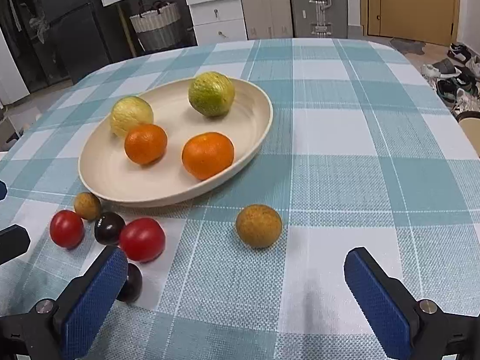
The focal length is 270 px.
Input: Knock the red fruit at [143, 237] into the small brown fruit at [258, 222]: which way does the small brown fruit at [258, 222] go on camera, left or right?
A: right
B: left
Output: A
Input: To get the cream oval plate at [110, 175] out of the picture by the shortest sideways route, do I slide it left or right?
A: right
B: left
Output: B
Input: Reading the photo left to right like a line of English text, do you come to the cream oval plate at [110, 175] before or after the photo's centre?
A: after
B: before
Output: B
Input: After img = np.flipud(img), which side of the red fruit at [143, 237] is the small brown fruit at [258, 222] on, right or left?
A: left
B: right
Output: B
